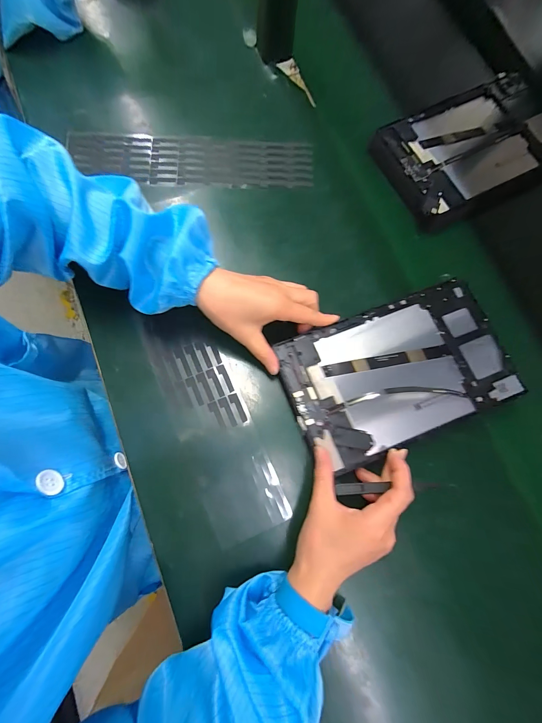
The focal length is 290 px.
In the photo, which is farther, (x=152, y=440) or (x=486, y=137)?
(x=486, y=137)

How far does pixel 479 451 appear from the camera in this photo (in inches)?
13.28

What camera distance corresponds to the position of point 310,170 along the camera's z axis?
42.0 centimetres

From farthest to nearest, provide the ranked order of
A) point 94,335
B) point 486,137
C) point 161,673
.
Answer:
1. point 486,137
2. point 94,335
3. point 161,673

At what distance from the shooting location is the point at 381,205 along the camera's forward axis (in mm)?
405

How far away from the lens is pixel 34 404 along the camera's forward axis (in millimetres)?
215

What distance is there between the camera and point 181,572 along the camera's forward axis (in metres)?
0.273

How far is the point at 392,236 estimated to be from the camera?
1.328 feet

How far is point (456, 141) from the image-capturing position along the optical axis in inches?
17.04

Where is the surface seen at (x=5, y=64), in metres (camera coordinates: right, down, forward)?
(-0.386, -0.424, 0.435)

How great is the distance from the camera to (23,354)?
0.248m

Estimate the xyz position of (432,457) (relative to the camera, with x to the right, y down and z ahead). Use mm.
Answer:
(179, 111, 330)

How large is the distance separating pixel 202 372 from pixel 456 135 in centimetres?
46.2

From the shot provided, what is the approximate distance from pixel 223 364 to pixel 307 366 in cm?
9.6

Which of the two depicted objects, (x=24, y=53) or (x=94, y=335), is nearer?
(x=94, y=335)

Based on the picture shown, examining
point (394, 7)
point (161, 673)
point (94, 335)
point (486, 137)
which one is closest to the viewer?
point (161, 673)

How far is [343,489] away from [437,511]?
0.127 metres

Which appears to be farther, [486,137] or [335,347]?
[486,137]

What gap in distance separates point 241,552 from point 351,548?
114mm

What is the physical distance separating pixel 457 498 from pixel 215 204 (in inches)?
18.10

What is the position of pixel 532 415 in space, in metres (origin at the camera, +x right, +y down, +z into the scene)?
(0.302, 0.066, 0.352)

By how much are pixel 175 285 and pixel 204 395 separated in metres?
0.122

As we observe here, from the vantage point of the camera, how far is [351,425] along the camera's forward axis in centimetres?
30.4
